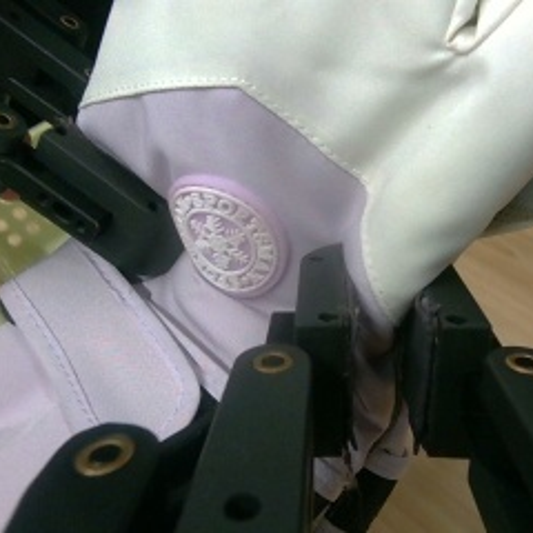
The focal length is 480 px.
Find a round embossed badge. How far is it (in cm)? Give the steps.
Pixel: (227, 227)
Edges: (202, 175), (260, 292)
Apparent size = √((260 − 202)² + (292 − 175)²) = 131 px
Real size ≈ 2.6 cm
Depth = focal length × real size / apparent size = 480 × 2.6 / 131 = 9.5 cm
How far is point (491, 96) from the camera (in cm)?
7.1
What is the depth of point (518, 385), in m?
0.065
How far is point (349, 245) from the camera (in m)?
0.093
